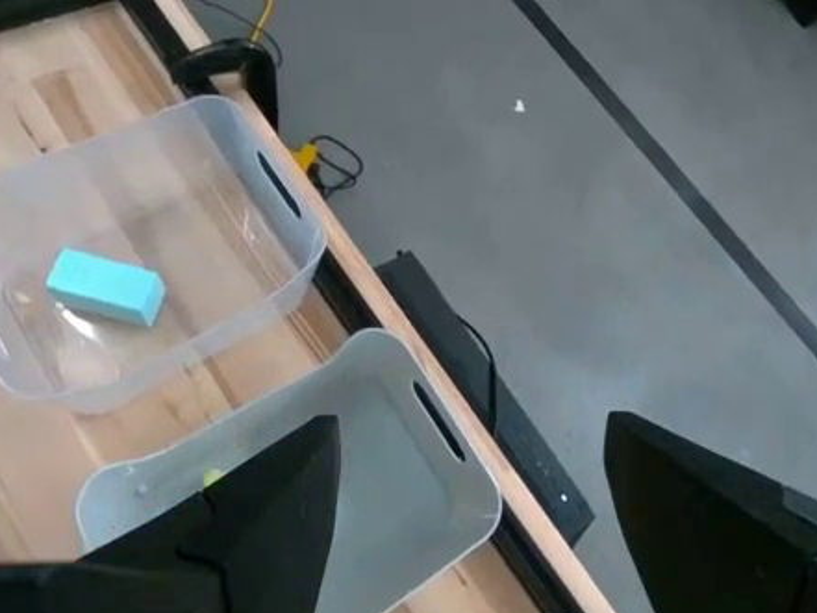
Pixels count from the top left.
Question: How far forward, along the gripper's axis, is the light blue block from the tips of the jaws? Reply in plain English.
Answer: About 27.2 cm.

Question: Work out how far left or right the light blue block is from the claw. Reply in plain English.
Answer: That's 21.9 cm to the left.

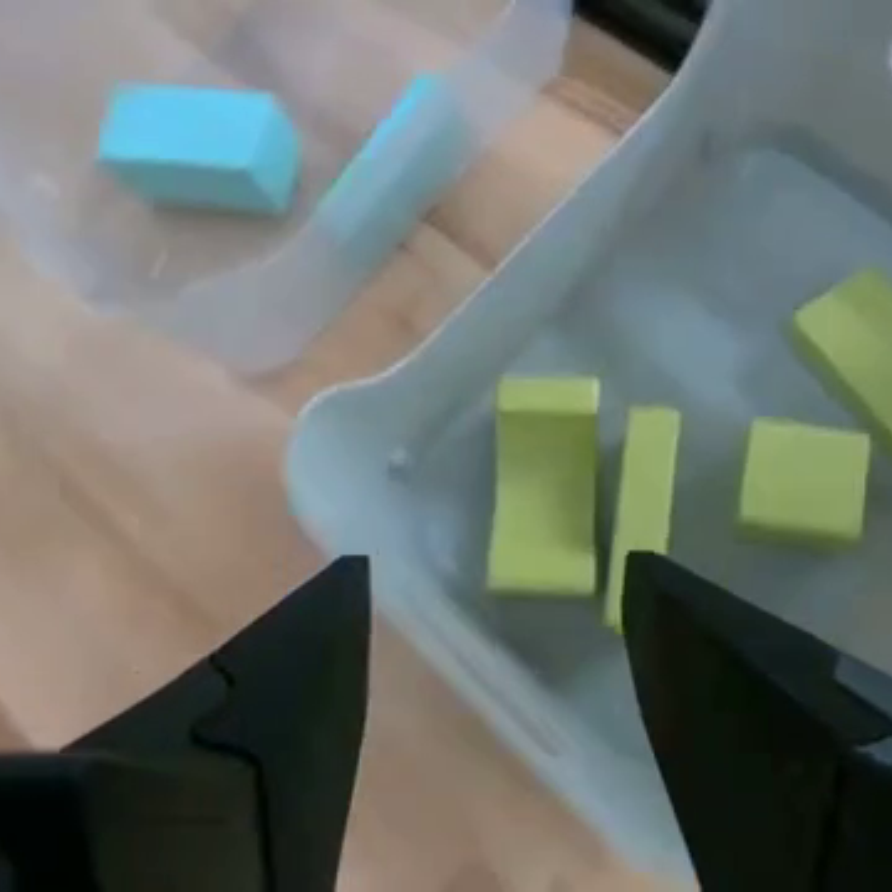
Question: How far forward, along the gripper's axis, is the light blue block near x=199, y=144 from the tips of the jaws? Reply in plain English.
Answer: About 18.8 cm.

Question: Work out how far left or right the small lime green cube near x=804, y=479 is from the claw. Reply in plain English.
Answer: That's 8.8 cm to the right.

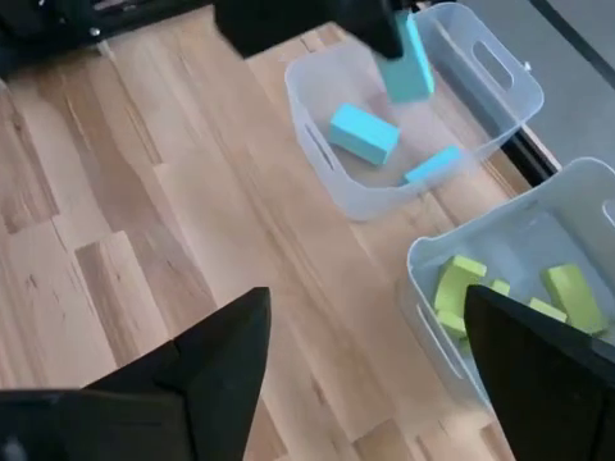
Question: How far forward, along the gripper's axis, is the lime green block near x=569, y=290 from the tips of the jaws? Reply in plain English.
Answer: About 22.0 cm.

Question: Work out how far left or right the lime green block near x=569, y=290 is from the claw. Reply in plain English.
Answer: That's 19.2 cm to the right.

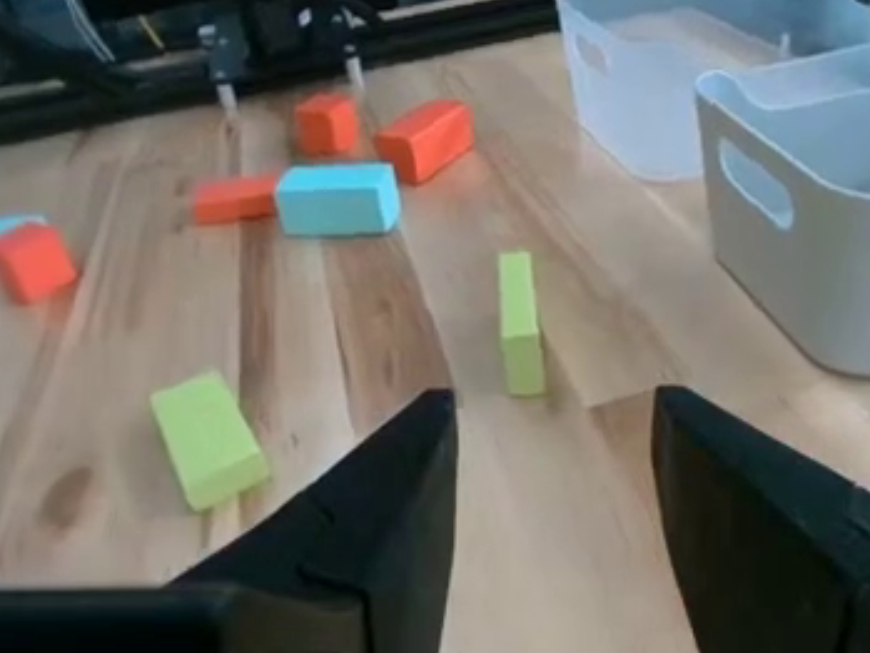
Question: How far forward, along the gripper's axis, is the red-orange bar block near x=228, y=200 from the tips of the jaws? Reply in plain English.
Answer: About 37.1 cm.

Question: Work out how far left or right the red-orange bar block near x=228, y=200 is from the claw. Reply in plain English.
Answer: That's 16.6 cm to the left.

